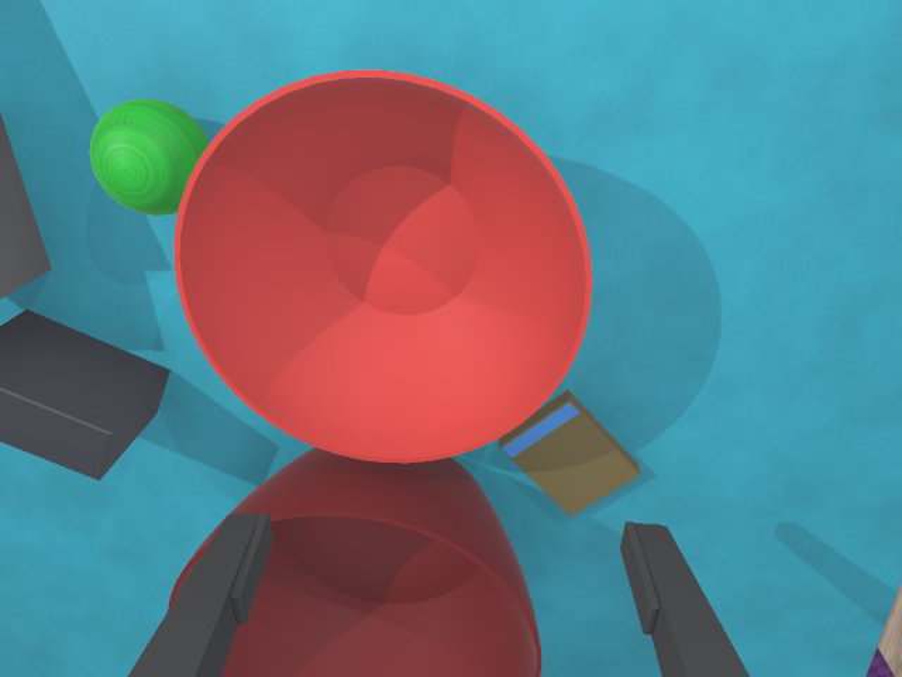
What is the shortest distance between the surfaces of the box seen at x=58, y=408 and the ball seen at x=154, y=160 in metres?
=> 0.084 m
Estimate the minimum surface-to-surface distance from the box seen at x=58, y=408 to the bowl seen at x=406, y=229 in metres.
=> 0.063 m
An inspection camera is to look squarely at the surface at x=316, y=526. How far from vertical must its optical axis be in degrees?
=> 0 deg
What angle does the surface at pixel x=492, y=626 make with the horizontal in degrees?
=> 73 deg
